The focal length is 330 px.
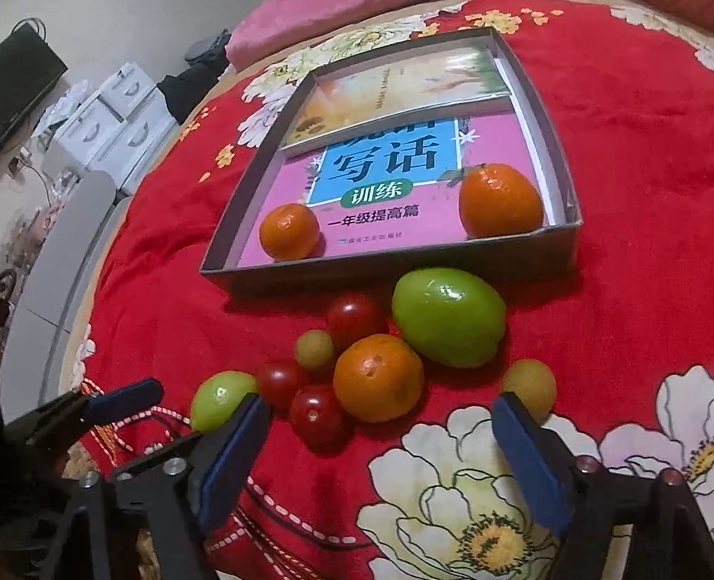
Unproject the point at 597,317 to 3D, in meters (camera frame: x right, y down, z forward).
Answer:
(0.107, 0.011, 0.120)

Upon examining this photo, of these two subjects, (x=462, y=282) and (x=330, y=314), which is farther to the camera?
(x=330, y=314)

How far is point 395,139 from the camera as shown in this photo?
9.43 inches

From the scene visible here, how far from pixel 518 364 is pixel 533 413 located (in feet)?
0.073

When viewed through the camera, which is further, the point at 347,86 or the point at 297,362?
the point at 347,86

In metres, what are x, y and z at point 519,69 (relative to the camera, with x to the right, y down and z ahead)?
(0.121, -0.175, 0.194)

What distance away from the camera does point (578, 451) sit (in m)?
0.099

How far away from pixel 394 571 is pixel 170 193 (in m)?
0.464

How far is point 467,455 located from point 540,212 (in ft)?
0.368

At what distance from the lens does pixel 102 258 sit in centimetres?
49.1

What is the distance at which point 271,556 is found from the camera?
5.51 inches

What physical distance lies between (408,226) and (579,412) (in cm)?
13.5

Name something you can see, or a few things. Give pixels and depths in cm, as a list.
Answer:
- loose orange (378,377): 13.4 cm

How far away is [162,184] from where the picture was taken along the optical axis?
0.420 meters

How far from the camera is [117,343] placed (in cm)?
28.0

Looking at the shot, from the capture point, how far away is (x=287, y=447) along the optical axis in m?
0.164

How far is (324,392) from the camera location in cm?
15.2

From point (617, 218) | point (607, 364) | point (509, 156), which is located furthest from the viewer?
point (509, 156)
